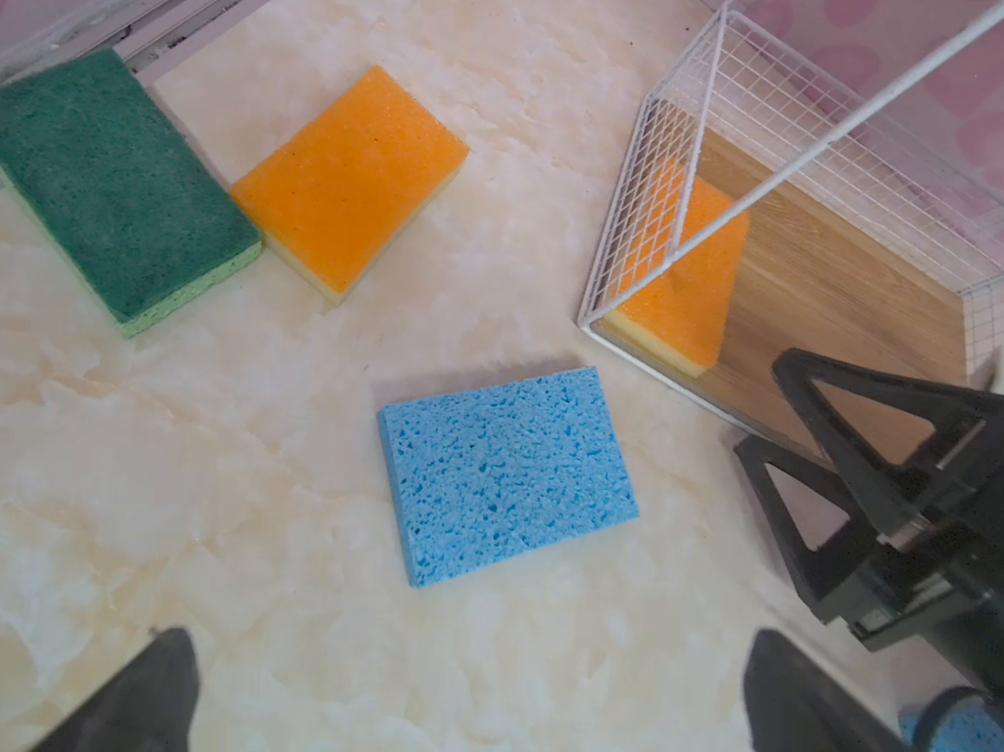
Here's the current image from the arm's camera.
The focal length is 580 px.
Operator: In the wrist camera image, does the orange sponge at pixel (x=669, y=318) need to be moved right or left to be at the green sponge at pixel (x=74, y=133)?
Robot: left
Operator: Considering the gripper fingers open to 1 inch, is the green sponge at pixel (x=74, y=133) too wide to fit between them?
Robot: Yes
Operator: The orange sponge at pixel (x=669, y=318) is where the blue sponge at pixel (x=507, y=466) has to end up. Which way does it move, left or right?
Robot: right
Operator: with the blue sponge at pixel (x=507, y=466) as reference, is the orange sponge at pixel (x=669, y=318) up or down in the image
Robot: up
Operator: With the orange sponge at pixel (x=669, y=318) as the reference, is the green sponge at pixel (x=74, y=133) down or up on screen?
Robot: up
